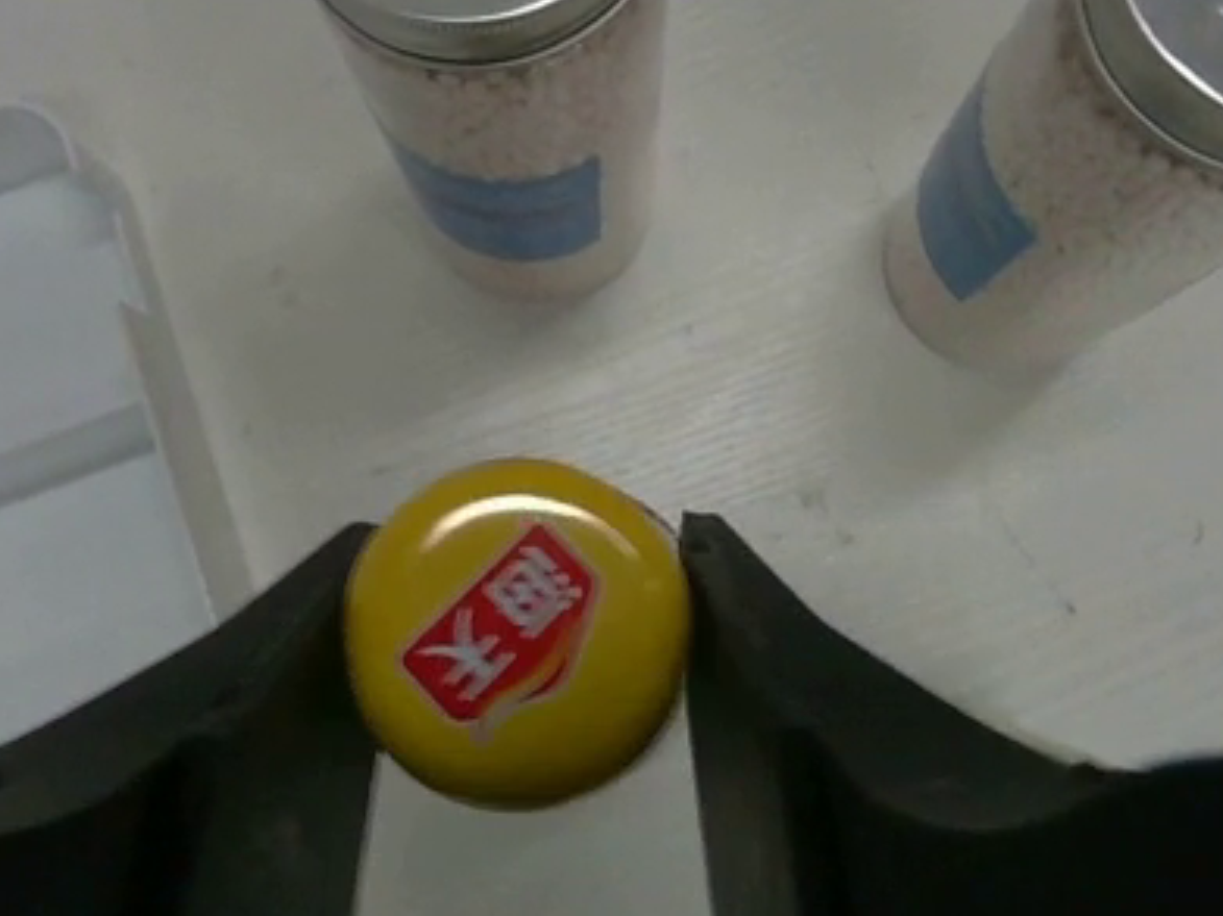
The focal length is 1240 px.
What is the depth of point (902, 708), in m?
0.09
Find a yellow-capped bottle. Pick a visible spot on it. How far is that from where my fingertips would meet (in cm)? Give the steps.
Where the fingertips would meet: pixel (533, 549), depth ~ 14.9 cm
Yellow-capped bottle: pixel (517, 598), depth ~ 11.6 cm
Ahead = object depth - fingertip depth = 11.6 - 14.9 = -3.3 cm
Right of the fingertips ~ 0.0 cm
Down from the fingertips ~ 0.0 cm
Total distance = sqrt(ahead**2 + right**2 + down**2) = sqrt((-3.3)**2 + 0.0**2 + 0.0**2) = 3.3 cm
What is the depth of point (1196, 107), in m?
0.17
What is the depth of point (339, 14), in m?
0.18
